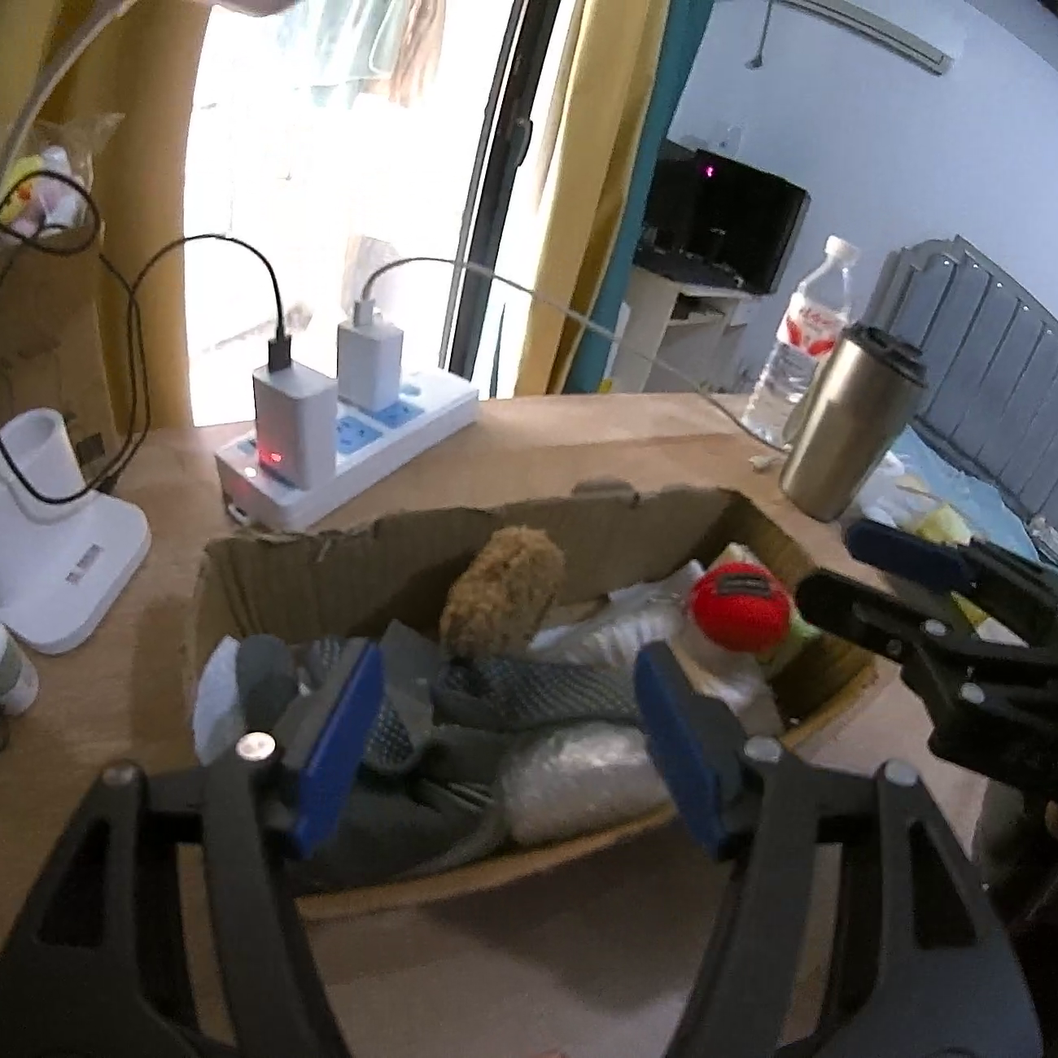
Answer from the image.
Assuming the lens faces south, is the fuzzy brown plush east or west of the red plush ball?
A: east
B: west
A: east
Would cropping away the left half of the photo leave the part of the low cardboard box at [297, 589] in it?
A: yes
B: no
B: no
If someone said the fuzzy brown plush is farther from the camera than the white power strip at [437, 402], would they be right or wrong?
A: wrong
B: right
A: wrong
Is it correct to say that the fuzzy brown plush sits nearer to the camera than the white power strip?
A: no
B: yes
B: yes
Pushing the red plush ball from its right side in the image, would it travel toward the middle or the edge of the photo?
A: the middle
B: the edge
A: the middle
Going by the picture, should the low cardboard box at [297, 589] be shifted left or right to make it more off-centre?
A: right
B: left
B: left
